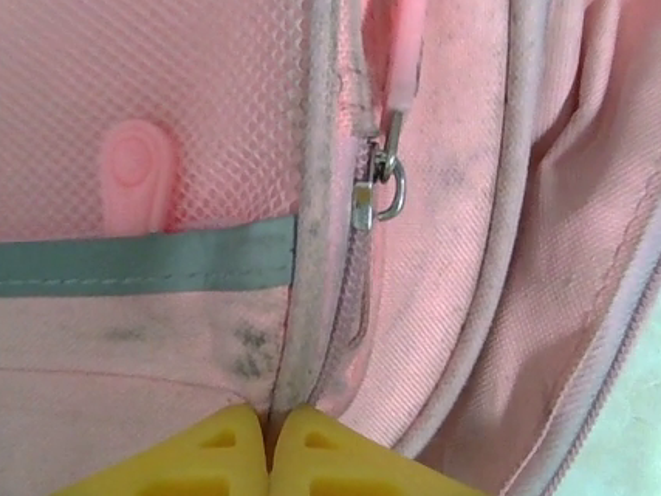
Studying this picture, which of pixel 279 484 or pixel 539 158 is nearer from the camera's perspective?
pixel 279 484

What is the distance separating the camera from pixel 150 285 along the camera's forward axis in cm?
10.5

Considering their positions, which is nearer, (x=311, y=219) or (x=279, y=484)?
(x=279, y=484)

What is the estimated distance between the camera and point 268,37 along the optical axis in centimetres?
9.3

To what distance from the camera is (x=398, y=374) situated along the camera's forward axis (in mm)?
128

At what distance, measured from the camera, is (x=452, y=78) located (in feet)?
0.388

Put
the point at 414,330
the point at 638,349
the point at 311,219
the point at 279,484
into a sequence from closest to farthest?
the point at 279,484 → the point at 311,219 → the point at 414,330 → the point at 638,349

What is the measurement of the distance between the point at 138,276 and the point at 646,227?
0.094 m

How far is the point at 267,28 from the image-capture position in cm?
9.3

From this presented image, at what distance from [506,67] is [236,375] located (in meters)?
0.077

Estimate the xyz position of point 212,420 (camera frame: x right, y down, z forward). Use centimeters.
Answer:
(-1.7, 2.5, 8.7)

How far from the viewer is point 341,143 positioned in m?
0.095

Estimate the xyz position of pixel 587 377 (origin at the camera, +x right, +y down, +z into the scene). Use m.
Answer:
(0.049, 0.025, 0.123)

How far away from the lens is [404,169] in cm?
12.0

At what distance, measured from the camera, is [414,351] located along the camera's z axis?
128 millimetres

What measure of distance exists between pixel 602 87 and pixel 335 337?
0.078m

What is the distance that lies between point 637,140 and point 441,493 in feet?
0.278

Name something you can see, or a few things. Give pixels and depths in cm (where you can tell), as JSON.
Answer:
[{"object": "grey reflective strip", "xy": [42, 265], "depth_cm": 11.1}, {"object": "metal zip slider", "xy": [380, 183]}]
